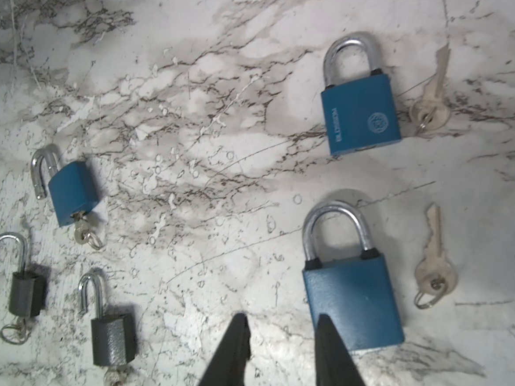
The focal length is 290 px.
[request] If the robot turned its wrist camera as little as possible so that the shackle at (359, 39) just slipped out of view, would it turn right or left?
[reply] Left
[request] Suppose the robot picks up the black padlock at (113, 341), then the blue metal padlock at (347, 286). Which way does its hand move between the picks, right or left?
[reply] Right
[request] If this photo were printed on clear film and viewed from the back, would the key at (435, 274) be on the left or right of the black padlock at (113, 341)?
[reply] Left
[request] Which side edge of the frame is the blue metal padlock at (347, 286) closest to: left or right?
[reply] Right
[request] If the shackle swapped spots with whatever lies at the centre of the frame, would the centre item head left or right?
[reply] Right
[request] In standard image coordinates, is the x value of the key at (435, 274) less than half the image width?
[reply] No
